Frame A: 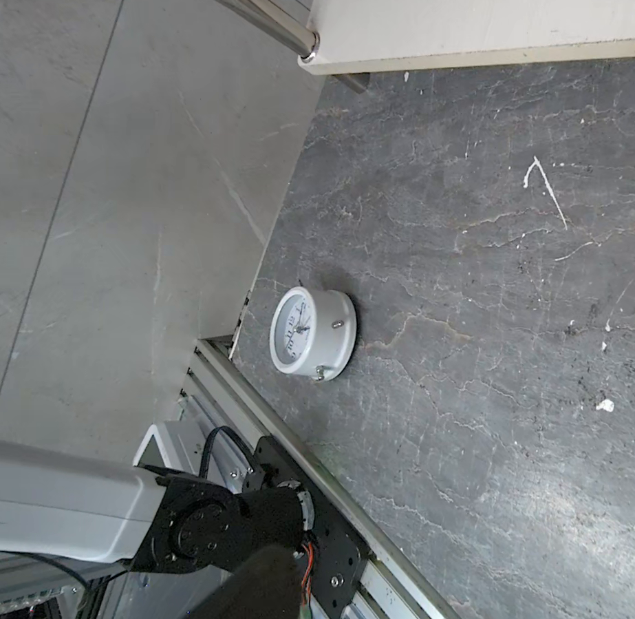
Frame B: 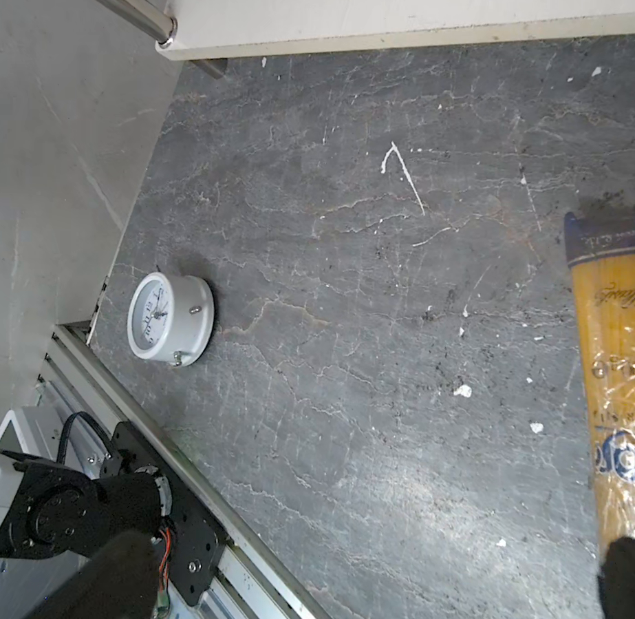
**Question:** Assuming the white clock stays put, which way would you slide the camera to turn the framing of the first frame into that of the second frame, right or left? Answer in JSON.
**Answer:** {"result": "right"}

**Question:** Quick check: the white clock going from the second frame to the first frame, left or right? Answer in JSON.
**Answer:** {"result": "right"}

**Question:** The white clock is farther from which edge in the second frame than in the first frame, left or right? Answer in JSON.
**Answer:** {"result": "right"}

